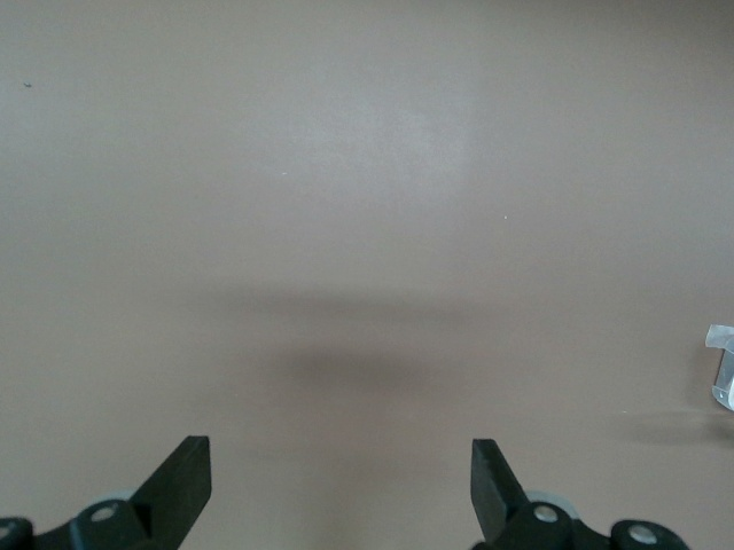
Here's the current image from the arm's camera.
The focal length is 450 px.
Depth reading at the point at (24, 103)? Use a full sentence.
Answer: From where the picture was taken, the point at (24, 103) is about 20.3 inches away.
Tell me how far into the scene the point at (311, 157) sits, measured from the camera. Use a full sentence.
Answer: The estimated depth of the point at (311, 157) from the camera is 20.8 inches.
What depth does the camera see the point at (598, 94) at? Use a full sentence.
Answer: Looking through the camera, the point at (598, 94) is about 20.4 inches away.
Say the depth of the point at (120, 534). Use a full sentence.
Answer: Looking through the camera, the point at (120, 534) is about 3.9 inches away.
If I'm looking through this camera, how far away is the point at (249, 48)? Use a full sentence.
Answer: The depth at the point at (249, 48) is 20.0 inches.
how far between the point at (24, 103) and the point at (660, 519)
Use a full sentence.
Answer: distance from the point at (24, 103) to the point at (660, 519) is roughly 38.6 inches
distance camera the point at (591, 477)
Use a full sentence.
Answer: The depth of the point at (591, 477) is 23.8 inches.
